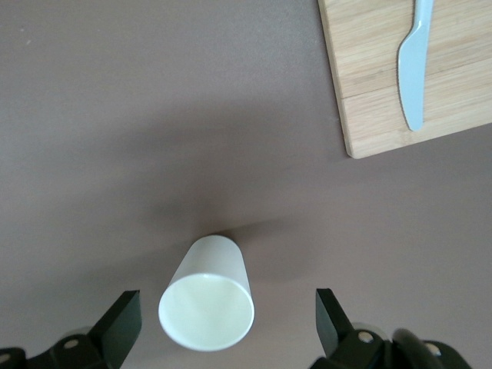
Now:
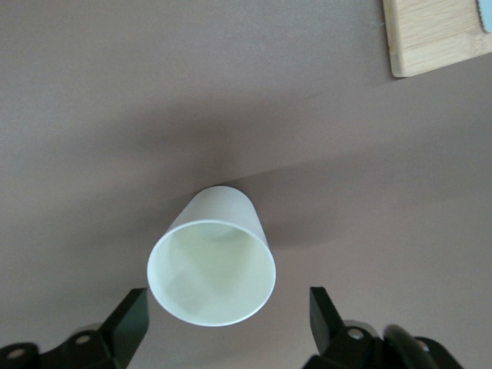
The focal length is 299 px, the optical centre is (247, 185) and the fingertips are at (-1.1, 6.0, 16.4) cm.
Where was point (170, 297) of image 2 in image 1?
[173, 326]
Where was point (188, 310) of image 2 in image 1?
[187, 337]
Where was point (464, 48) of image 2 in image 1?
[397, 140]
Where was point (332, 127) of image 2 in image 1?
[302, 192]
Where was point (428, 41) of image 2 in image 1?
[370, 135]
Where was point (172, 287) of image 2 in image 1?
[175, 318]
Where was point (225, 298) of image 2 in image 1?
[216, 328]
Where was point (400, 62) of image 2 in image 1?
[350, 148]
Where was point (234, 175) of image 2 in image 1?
[225, 226]
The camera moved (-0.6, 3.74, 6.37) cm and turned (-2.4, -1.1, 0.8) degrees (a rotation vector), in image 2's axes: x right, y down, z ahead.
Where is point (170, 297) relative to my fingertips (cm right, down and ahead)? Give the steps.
In image 1: (173, 326)
Lens distortion: small, but there's too little parallax to triangulate reliably
Depth ≈ 18.9 cm
Right of the camera = (x − centre x) × depth / focal length = (170 − 247) × 18.9 / 299 = -4.9 cm
Down from the camera = (y − centre y) × depth / focal length = (297 − 185) × 18.9 / 299 = 7.1 cm
Offset = (right, down, depth) − fingertips = (-4.9, 7.1, 18.9) − (-1.1, 6.0, 16.4) = (-3.8, 1.1, 2.5) cm
Between the fingers? no
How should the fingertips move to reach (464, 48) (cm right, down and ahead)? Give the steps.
In image 1: (397, 140)
Lens distortion: small
Corrected for the turn = (397, 140) rotated by (2.4, 1.1, -0.8) degrees = (405, 124)
Parallax in y = 124 − 48 = 76 px
Pixels from centre = 124 − 185 = -61 px
Depth = (focal length × move down − pixels from centre × move ahead) / parallax = (299 × 3.74 − (-61) × 6.37) / 76 = (1118.26 − (-388.57)) / 76 = 1506.83 / 76 = 19.8 cm
Right of the camera ≈ 14.5 cm
Down from the camera ≈ -9.2 cm
Offset = (right, down, depth) − fingertips = (14.5, -9.2, 19.8) − (-1.1, 6.0, 16.4) = (15.6, -15.2, 3.4) cm
Between the fingers? no
